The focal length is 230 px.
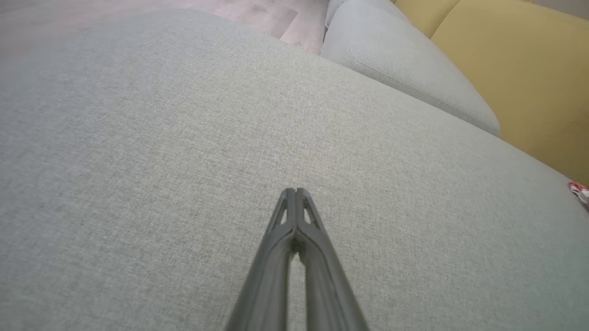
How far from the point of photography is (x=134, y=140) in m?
0.159

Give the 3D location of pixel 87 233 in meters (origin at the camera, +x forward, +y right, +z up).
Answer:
(0.120, -0.115, -0.032)

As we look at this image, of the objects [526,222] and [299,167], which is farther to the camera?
[526,222]

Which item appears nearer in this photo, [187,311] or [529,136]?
[187,311]

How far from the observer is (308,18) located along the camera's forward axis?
6.535 ft

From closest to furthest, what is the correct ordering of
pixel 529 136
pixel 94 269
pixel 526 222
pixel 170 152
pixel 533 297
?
pixel 94 269
pixel 170 152
pixel 533 297
pixel 526 222
pixel 529 136

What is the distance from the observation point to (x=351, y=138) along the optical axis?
23.4 cm

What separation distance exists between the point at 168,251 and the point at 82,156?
0.290 ft

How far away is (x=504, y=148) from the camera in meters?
0.382

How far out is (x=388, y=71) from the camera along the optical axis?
0.590 m

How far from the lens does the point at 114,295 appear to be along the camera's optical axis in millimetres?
110

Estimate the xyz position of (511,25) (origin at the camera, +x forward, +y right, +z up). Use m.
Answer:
(0.810, 0.842, 0.584)

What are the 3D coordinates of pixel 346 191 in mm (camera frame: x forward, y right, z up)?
(189, 44, -13)

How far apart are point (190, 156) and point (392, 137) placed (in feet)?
0.710

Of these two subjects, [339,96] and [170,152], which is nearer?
[170,152]

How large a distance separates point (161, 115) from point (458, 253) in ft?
0.896

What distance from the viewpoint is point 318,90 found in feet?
0.916

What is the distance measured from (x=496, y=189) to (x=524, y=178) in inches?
4.46

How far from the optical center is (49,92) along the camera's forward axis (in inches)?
6.49

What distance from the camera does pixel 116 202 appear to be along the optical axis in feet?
0.437

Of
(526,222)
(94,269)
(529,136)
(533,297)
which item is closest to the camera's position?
(94,269)

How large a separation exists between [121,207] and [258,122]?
12.4 centimetres

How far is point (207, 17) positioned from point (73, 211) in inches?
14.48
